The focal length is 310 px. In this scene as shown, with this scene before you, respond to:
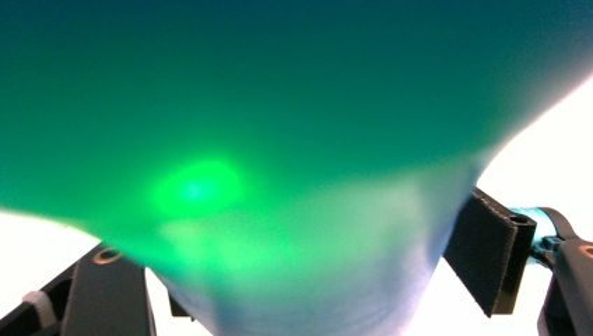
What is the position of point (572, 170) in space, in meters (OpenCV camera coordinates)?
(0.163, 0.001, 0.178)

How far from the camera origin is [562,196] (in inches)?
6.65

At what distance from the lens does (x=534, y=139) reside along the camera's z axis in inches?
7.64

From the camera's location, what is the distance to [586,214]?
0.529 ft

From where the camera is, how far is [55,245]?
0.180 metres

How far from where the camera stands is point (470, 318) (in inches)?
5.02

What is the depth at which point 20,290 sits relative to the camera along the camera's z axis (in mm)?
165

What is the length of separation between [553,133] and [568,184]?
0.040 meters

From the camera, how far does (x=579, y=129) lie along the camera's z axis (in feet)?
0.642

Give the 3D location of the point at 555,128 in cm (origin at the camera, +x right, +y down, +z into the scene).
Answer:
(17.1, -2.6, 19.8)

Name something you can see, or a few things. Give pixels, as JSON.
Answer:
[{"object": "bottle", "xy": [280, 140]}]

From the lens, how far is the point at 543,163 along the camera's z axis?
0.183 meters
